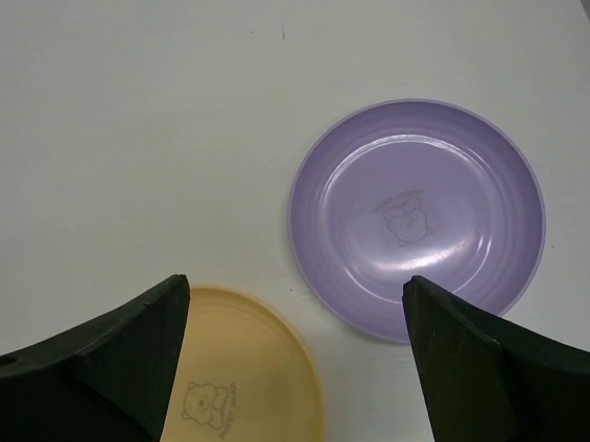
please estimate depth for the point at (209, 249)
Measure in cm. Relative to the camera, the point at (209, 249) sits at a depth of 36.5 centimeters.
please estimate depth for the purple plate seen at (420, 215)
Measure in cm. Relative to the camera, the purple plate seen at (420, 215) sits at a depth of 34.2 centimeters.
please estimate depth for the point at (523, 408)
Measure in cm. Relative to the camera, the point at (523, 408) sits at a depth of 7.0 centimeters.
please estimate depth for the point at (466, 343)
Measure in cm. Relative to the camera, the point at (466, 343) sits at a depth of 9.3 centimeters.
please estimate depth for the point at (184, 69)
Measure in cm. Relative to the camera, the point at (184, 69) sits at a depth of 40.7 centimeters.
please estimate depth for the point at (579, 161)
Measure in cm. Relative to the camera, the point at (579, 161) sits at a depth of 33.6 centimeters.
